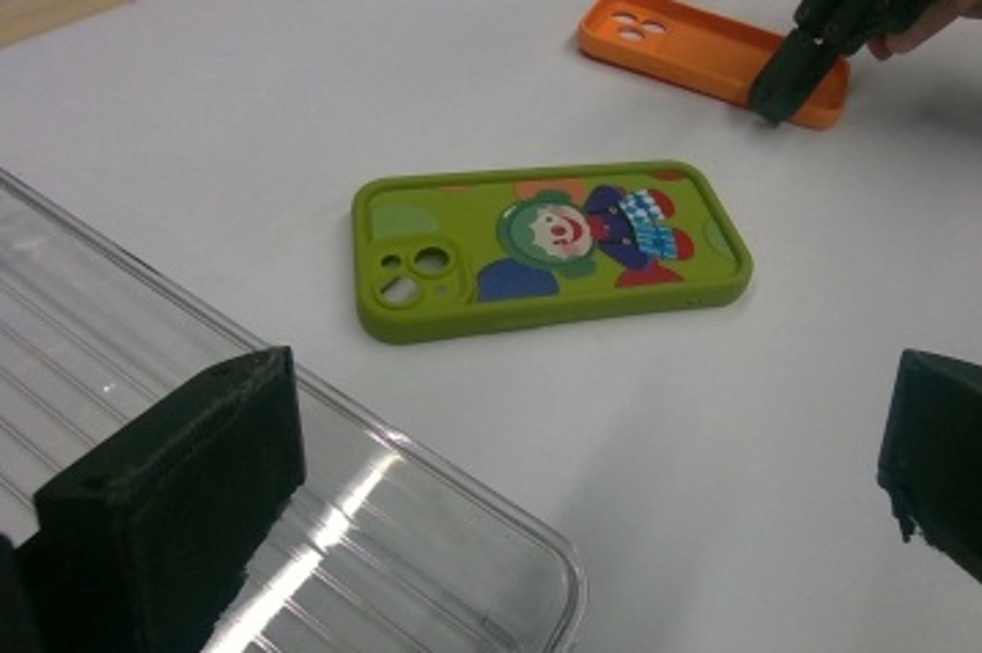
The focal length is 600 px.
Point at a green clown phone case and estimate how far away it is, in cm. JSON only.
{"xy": [522, 248], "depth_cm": 22.6}
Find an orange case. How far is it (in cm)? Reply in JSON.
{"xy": [659, 37], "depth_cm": 35.9}
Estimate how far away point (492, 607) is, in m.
0.158
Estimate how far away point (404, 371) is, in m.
0.200
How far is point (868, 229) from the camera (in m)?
0.271
